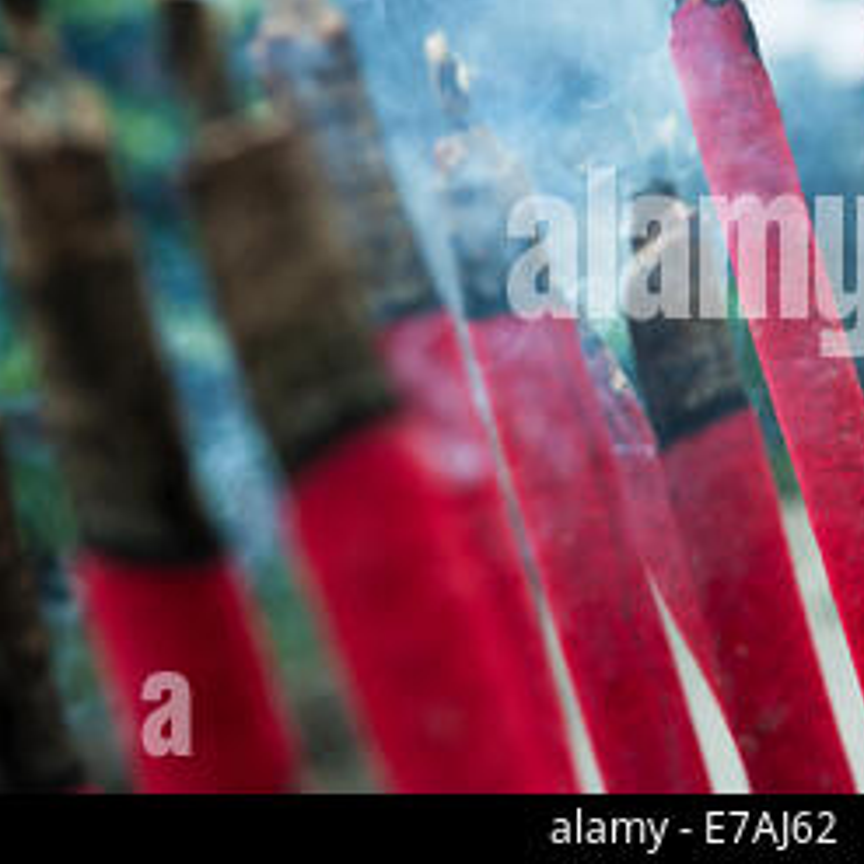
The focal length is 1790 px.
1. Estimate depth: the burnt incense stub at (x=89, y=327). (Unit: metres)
0.170 metres
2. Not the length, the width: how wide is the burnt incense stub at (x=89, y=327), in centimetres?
1.1 centimetres
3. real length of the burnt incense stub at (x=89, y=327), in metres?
0.049 metres
